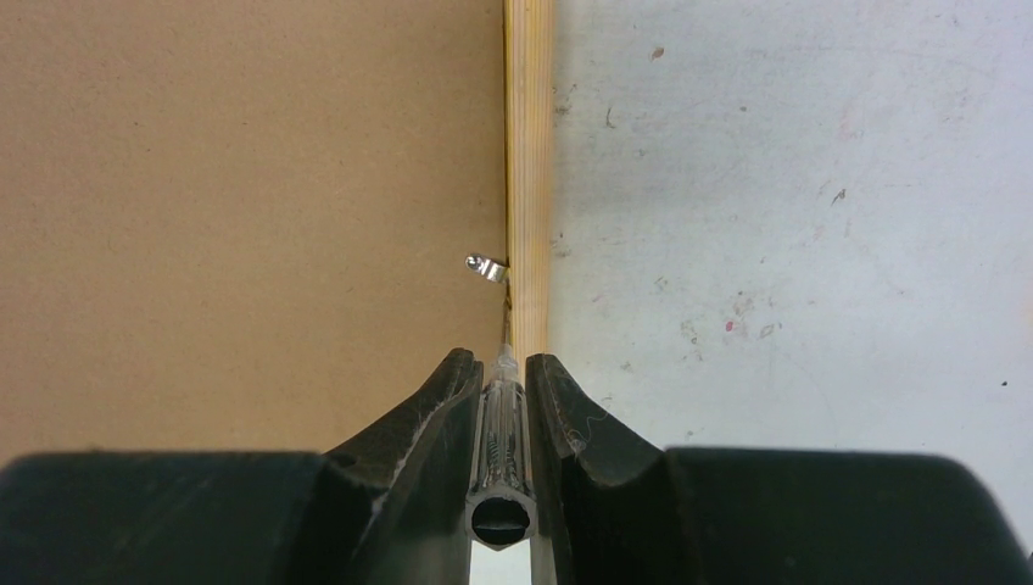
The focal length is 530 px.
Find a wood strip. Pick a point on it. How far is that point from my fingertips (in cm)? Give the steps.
Where the fingertips would meet: pixel (501, 356), depth ≈ 14.9 cm
Wood strip: pixel (529, 255), depth ≈ 22.0 cm
Ahead = object depth − fingertip depth = 22.0 − 14.9 = 7.1 cm
Right of the fingertips ≈ 1.0 cm
Down from the fingertips ≈ -3.3 cm
Straight-line distance = √(ahead² + right² + down²) = √(7.1² + 1.0² + (-3.3)²) = 7.9 cm
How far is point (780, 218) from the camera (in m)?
0.231
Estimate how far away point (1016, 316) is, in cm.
26.9
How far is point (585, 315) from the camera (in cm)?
24.4
